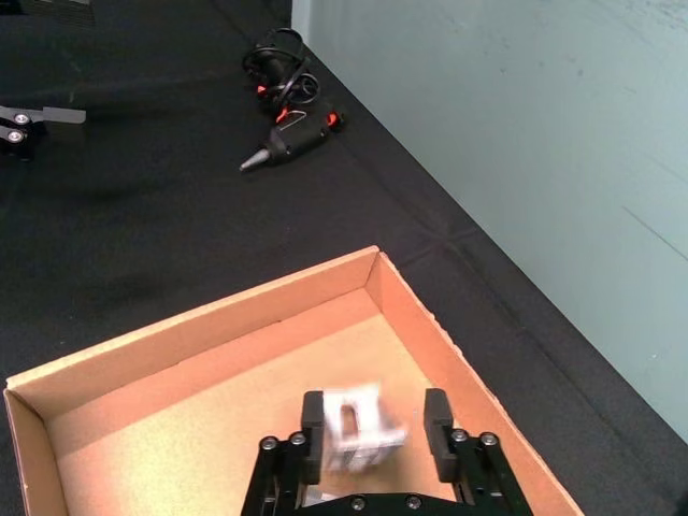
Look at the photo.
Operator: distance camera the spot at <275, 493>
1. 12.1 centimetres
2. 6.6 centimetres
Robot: 1. 12.1 centimetres
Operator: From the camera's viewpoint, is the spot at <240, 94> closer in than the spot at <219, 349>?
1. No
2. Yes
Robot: 1. No
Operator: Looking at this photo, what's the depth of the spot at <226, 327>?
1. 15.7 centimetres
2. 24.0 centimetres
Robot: 2. 24.0 centimetres
